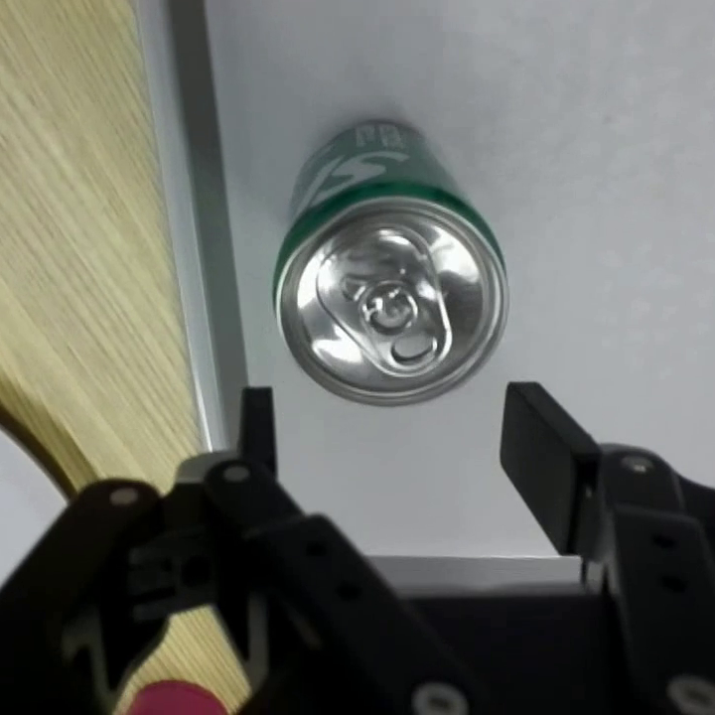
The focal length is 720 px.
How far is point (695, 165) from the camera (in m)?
0.246
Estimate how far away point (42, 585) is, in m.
0.096
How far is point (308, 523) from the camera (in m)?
0.099
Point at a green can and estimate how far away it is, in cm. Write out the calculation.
Pixel: (391, 279)
Edge pixels: (286, 341), (472, 205)
Size in the image = √((472 - 286)² + (341 - 205)²) = 230 px
Real size ≈ 5.4 cm
Depth = focal length · real size / size in the image = 720 · 5.4 / 230 = 16.9 cm
